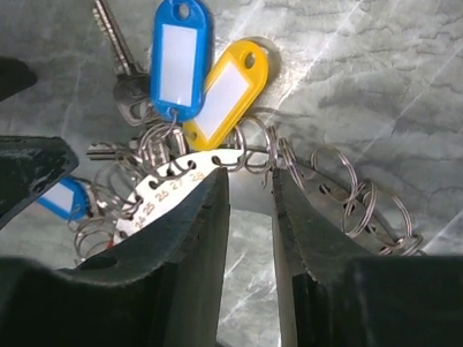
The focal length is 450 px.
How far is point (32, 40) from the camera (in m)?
0.198
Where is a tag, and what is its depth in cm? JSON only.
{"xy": [182, 28], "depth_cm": 16.8}
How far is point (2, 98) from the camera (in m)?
0.199
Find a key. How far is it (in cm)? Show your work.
Position in the image: (131, 91)
Endpoints: (114, 17), (140, 125)
Apparent size = sqrt((140 - 114)^2 + (125 - 17)^2) = 111 px
Real size: about 4.5 cm
Distance = focal length * real size / apparent size = 450 * 4.5 / 111 = 18.2 cm
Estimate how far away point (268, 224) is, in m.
0.190
